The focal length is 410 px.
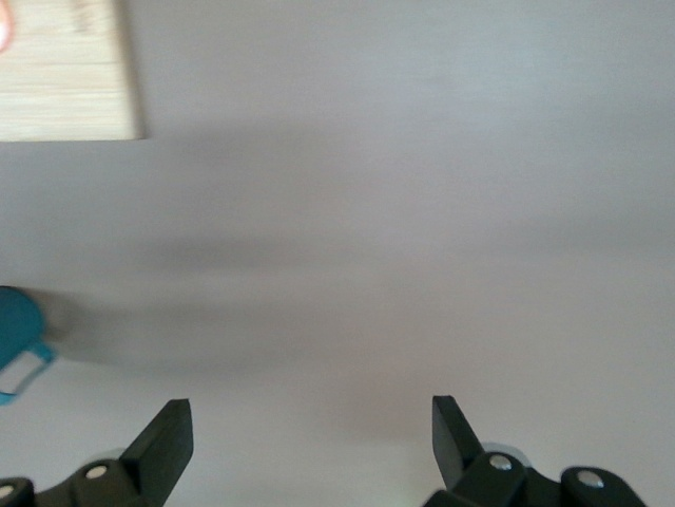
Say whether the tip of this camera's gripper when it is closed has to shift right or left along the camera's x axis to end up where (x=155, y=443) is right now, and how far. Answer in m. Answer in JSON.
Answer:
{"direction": "left", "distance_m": 0.044}

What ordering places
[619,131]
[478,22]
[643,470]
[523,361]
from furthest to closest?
[643,470] → [523,361] → [619,131] → [478,22]

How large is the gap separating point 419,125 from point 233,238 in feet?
0.687

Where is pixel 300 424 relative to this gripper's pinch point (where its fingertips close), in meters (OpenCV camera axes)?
(-0.037, 0.142, 0.323)

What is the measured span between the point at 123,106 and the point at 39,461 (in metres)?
0.448

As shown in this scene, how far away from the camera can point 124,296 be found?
429mm

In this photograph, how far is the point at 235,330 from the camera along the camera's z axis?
44.4 centimetres

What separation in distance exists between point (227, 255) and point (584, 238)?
364 mm

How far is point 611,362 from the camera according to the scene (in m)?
0.462

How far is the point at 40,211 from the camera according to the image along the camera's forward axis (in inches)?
15.68

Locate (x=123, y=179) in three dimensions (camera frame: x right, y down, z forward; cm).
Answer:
(-20.7, -7.3, 38.9)

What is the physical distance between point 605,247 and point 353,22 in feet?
1.085

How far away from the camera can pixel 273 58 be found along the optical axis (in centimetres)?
35.5

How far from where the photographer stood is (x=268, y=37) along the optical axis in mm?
350

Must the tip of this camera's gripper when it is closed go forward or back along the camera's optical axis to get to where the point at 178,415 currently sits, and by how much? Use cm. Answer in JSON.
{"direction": "back", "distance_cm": 2.6}

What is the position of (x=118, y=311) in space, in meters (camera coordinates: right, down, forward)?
(-0.237, 0.060, 0.434)

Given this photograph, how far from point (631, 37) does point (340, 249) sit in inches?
12.52

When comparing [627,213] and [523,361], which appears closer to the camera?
[627,213]

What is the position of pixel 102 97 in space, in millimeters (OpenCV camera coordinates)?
(-210, -139, 358)

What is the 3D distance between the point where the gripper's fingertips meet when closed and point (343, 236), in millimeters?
258

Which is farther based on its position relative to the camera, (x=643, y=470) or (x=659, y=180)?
(x=643, y=470)

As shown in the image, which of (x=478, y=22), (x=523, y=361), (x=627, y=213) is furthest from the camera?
(x=523, y=361)

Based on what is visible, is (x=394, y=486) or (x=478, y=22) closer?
(x=478, y=22)

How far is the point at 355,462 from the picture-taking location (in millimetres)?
507

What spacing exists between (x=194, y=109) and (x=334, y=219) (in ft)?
0.536

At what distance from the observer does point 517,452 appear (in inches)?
19.78

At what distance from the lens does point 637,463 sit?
1.682 feet
